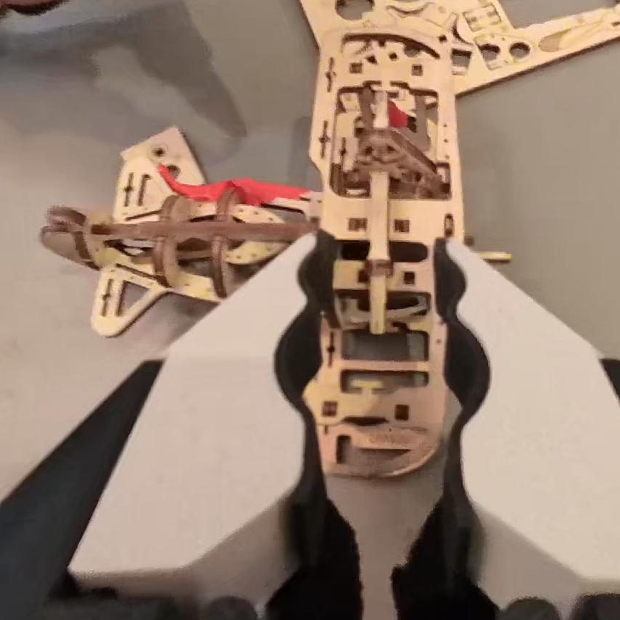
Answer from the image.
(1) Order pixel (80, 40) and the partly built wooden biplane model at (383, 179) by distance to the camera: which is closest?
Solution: partly built wooden biplane model at (383, 179)
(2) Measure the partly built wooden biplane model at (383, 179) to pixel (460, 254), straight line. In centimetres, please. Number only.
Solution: 4.4
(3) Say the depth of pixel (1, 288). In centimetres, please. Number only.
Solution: 23.1
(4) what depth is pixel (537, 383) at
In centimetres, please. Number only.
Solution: 8.5
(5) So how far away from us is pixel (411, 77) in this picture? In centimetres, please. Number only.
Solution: 16.8
